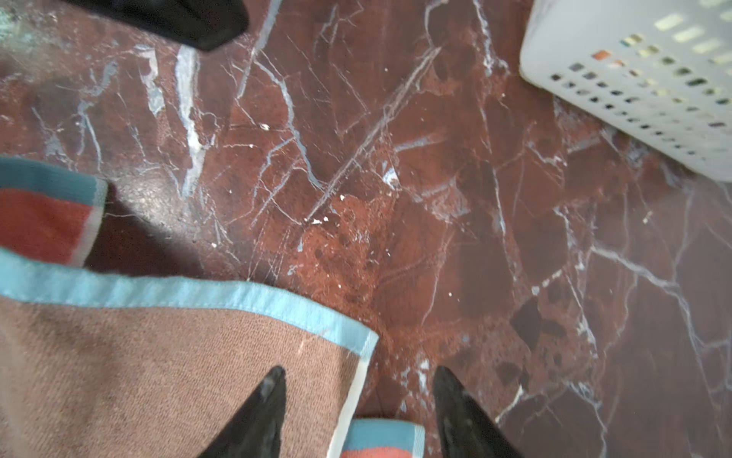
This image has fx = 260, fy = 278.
**Question:** Forward gap along the gripper's axis between gripper tips and the white basket at column 634, row 59?
a. 4.3cm
b. 17.9cm
c. 2.1cm
d. 8.8cm
**Answer:** d

**Question:** Whether the white basket at column 634, row 59 is to the gripper's right.
a. Yes
b. No
**Answer:** a

**Question:** How far do you have to raise or lower the gripper, in its own frame, to point straight at the white basket at column 634, row 59?
a. down: 10.1cm
b. up: 10.1cm
**Answer:** b

